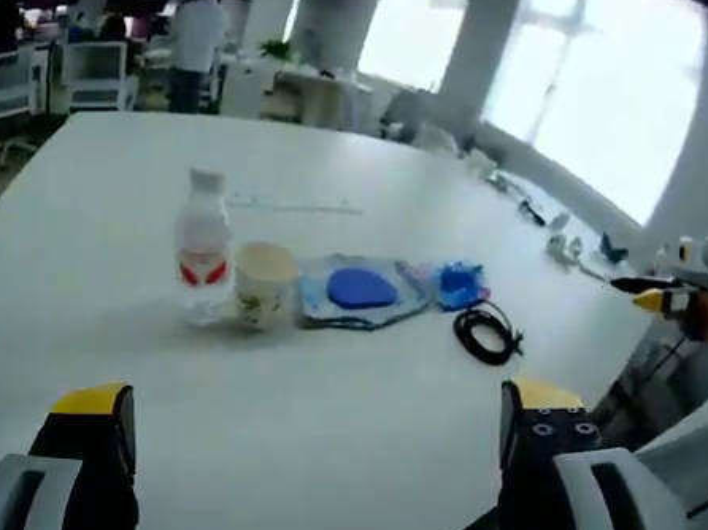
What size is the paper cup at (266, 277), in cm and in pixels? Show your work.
Real span ≈ 9.3 cm
Opposite edges: (266, 243), (266, 327)
Span in the image = 327 − 243 = 84 px
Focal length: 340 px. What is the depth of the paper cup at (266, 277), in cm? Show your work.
Distance from the camera = focal length × real span / span in the image = 340 × 9.3 / 84 = 37.6 cm
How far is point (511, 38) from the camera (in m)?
2.04
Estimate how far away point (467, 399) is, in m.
0.35
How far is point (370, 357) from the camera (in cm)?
37.8
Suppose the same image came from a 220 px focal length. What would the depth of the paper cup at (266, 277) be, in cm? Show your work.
Distance from the camera = focal length × real span / span in the image = 220 × 9.3 / 84 = 24.4 cm
